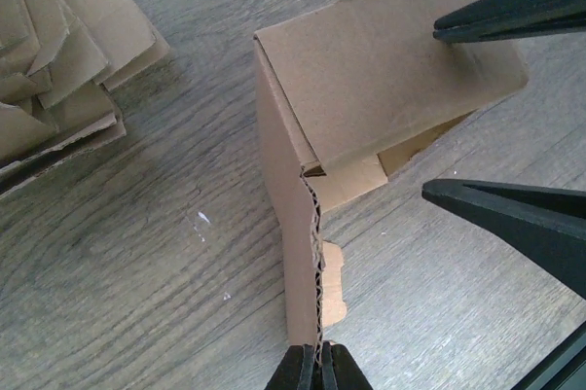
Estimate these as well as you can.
> Right or left: which way to slide the gripper toward the box located at (360, 88)?
right
> Along the gripper's forward direction, how far do the fingertips have left to the box located at (360, 88) in centimeters? Number only.
6.4
